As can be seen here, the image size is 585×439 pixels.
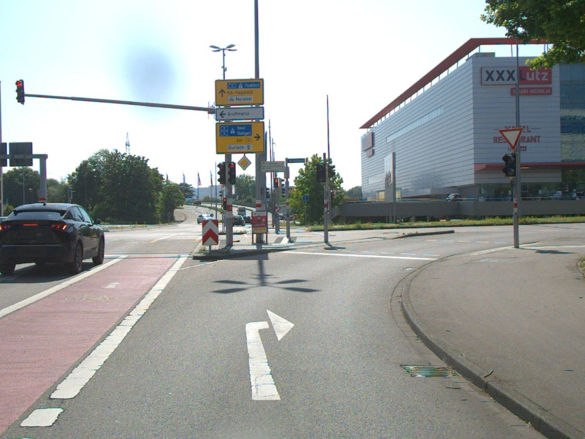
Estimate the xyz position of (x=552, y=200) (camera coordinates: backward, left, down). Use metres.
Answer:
(-62.49, -24.90, -1.74)

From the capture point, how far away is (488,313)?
906 centimetres

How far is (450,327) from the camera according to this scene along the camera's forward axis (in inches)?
328

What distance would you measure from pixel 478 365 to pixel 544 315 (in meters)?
2.97

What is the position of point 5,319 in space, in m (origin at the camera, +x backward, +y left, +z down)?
(-9.18, 4.14, 1.37)

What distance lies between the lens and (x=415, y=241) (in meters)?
26.5

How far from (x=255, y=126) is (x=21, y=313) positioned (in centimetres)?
1667

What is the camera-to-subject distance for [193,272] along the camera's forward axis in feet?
52.4

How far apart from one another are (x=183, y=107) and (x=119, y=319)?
1725 centimetres

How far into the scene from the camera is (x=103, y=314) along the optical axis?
9.64 m

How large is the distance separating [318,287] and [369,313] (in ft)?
10.8

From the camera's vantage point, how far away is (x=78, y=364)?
6.58 meters

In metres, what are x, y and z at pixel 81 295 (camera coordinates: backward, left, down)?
(-11.76, 3.89, 1.34)

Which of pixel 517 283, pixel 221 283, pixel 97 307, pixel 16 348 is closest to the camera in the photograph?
pixel 16 348

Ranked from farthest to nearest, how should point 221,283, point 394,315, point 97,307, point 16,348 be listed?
1. point 221,283
2. point 97,307
3. point 394,315
4. point 16,348

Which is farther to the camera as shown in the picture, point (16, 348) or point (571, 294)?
point (571, 294)

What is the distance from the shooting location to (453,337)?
25.0ft

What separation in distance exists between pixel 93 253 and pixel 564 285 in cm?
1137

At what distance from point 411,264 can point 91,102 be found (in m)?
14.6

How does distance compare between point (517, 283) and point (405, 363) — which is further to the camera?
point (517, 283)

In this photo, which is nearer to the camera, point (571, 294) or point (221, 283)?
point (571, 294)

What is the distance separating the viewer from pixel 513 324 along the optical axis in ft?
27.4

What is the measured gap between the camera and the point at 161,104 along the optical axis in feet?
83.3
